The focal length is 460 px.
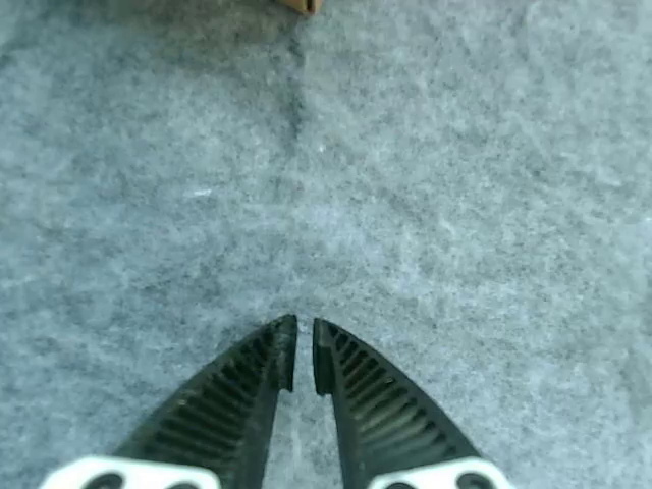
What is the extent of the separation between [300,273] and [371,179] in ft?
0.12

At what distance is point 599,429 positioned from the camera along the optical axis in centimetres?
13.8

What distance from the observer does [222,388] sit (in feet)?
0.32

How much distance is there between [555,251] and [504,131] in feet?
0.13

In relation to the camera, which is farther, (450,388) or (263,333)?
(450,388)

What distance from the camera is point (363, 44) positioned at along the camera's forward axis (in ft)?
0.48

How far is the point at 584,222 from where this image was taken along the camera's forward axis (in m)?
0.14

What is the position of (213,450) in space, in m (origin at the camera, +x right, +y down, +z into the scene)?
(-0.022, 0.037, 0.082)

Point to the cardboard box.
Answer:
(307, 5)

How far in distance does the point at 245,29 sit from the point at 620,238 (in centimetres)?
13.4

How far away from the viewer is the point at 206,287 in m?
0.13

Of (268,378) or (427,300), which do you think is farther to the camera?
(427,300)

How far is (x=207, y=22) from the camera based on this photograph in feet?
0.47

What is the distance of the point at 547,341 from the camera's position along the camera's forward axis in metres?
0.14

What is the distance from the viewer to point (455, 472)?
75 millimetres

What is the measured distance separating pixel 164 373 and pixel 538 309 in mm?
111

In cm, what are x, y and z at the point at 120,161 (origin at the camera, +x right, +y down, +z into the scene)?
(-6.3, -2.4, 13.4)
